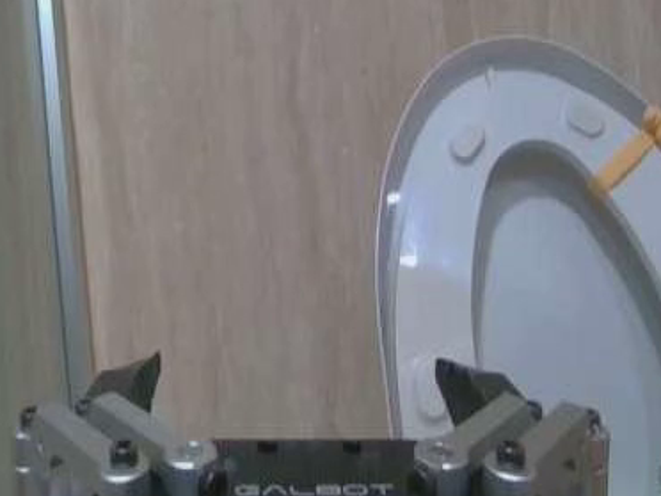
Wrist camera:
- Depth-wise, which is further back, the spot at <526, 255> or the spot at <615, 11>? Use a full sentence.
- Checking the spot at <526, 255> against the spot at <615, 11>, the farther from the camera turns out to be the spot at <615, 11>.
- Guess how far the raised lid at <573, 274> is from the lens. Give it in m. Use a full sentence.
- The raised lid at <573, 274> is at a depth of 0.669 m.
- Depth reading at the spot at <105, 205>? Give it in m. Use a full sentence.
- The camera is separated from the spot at <105, 205> by 0.847 m.
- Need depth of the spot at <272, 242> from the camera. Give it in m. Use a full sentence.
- The camera is separated from the spot at <272, 242> by 0.865 m.
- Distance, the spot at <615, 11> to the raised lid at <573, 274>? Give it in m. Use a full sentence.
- From the spot at <615, 11> to the raised lid at <573, 274> it is 0.441 m.
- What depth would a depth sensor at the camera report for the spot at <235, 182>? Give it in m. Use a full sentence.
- The range from the camera to the spot at <235, 182> is 0.868 m.
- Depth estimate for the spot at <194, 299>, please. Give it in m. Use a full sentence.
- The spot at <194, 299> has a depth from the camera of 0.848 m.
